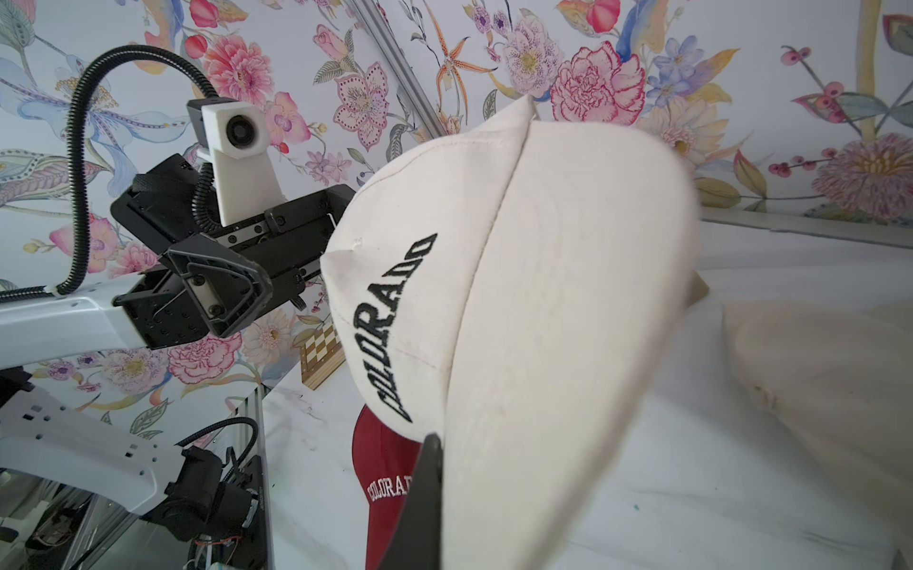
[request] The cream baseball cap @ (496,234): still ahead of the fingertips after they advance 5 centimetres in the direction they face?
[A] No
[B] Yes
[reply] [A]
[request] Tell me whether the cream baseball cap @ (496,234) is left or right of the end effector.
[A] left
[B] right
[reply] [B]
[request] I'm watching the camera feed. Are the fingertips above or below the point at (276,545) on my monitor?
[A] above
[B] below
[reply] [A]
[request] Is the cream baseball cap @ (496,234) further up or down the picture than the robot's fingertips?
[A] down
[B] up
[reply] [B]
